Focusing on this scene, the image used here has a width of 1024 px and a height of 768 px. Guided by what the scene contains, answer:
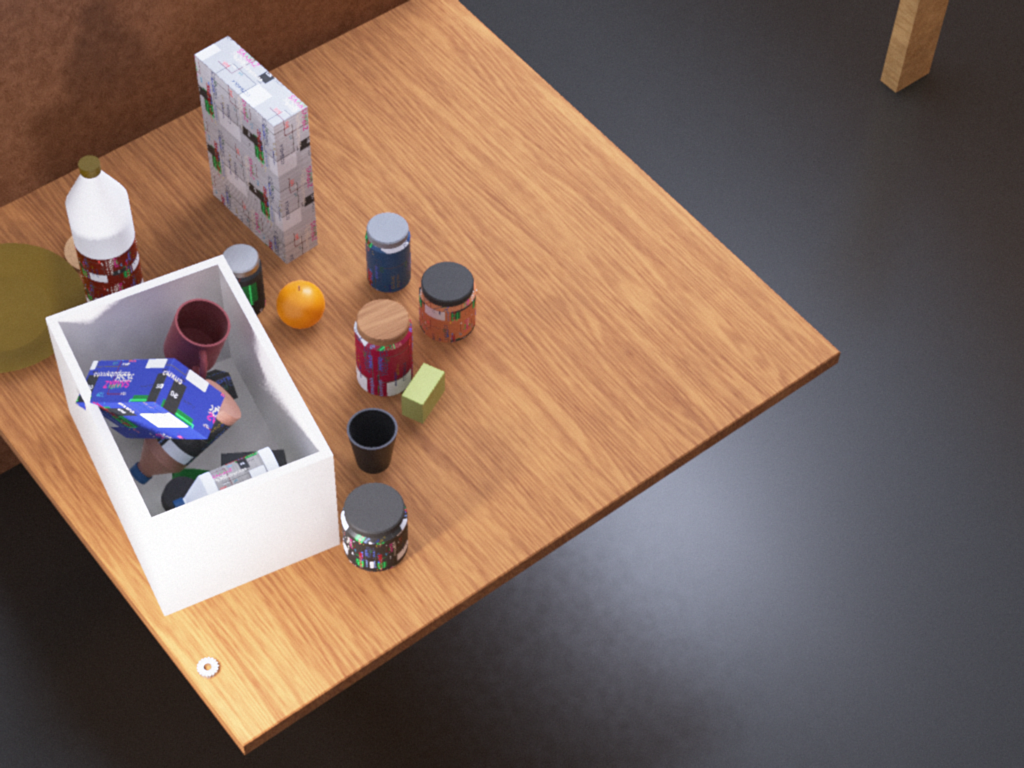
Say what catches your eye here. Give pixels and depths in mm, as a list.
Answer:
- bottle [102, 232]: 2823 mm

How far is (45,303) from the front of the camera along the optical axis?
301.0cm

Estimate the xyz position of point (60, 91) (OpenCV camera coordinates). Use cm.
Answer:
(-69.1, -44.8, 304.0)

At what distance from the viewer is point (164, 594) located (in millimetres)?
2659

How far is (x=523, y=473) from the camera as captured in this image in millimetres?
2855

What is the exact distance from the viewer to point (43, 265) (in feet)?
9.980

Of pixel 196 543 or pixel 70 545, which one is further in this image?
pixel 70 545

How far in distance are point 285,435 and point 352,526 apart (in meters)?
0.192

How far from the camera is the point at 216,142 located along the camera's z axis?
302.7cm

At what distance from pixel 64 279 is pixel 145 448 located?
0.449 meters

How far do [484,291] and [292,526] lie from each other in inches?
22.07

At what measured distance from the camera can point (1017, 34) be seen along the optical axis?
4.348 meters

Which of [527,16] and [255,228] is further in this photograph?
[527,16]

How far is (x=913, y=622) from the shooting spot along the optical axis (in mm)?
3460

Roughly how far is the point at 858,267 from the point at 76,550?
1607mm

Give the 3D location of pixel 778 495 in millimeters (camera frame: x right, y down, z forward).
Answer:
(484, 203, 3610)

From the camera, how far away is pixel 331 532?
274.2cm

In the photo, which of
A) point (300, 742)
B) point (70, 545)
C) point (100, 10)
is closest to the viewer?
point (100, 10)
